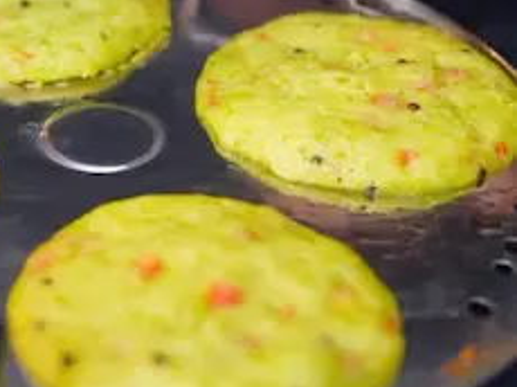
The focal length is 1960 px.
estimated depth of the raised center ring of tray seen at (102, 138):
46.5 cm.
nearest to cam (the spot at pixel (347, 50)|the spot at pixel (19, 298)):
The spot at pixel (19, 298).
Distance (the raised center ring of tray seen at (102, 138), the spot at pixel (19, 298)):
6.6 cm.
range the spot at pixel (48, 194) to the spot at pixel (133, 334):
6.2 cm.
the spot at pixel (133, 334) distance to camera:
39.5 cm.
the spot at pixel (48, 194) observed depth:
44.8 cm.
